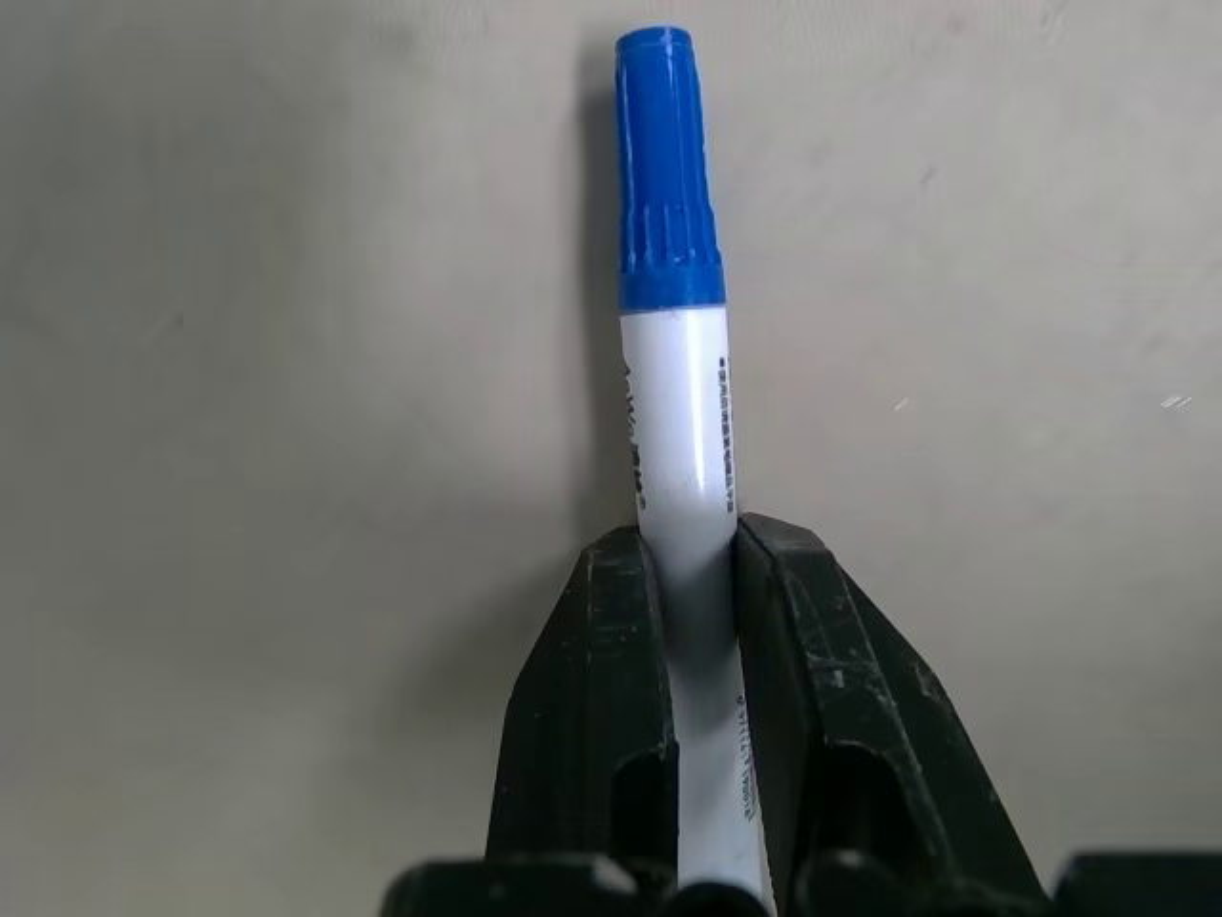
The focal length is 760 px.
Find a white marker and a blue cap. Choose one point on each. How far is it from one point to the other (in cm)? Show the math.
White marker: at (673, 287), depth: about 9.1 cm
Blue cap: at (669, 237), depth: about 9.1 cm
Offset across the image: about 0.6 cm
Depth offset = 9.1 - 9.1 = 0.0 cm
Straight-line distance = sqrt(offset across the image^2 + depth offset^2) = sqrt(0.6^2 + 0.0^2) = 0.6 cm
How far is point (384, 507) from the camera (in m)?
0.114
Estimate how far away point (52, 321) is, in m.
0.108
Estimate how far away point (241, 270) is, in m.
0.106
